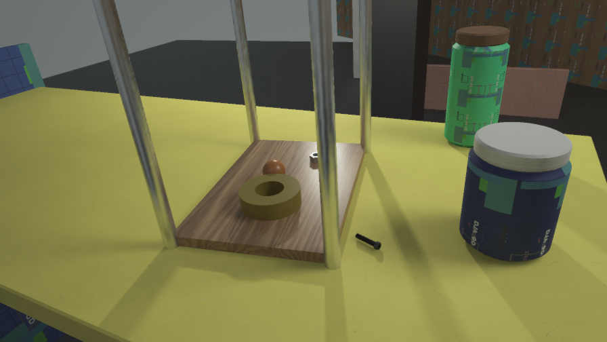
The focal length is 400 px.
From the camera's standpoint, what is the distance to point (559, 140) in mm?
323

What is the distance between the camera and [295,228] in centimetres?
40.0

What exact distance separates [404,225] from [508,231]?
4.00 inches

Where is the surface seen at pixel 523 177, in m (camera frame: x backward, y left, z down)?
(-0.311, -0.170, 0.005)

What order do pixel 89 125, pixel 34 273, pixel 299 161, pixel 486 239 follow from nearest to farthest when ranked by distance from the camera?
1. pixel 486 239
2. pixel 34 273
3. pixel 299 161
4. pixel 89 125

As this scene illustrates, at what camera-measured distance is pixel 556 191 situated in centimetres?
31.6

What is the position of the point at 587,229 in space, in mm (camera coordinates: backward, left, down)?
(-384, -271, 56)

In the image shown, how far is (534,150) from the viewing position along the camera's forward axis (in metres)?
0.309

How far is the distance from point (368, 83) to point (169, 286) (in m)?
0.336

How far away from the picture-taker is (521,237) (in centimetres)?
33.3

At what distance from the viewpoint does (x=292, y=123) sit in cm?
68.7

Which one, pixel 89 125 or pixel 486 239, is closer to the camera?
pixel 486 239

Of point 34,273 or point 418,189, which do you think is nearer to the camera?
point 34,273

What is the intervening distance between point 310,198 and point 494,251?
0.623ft

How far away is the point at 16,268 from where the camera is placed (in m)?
0.396

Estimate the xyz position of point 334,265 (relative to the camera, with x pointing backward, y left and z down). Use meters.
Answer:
(-0.358, -0.027, 0.084)

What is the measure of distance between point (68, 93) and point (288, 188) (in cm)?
80.7

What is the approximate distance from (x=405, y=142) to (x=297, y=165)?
17.2 cm

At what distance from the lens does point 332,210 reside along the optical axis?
331 millimetres

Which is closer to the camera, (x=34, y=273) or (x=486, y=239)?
(x=486, y=239)

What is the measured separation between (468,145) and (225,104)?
0.471 m

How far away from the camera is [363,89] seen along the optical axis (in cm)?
52.2

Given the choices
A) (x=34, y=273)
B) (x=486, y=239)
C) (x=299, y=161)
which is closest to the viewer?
(x=486, y=239)
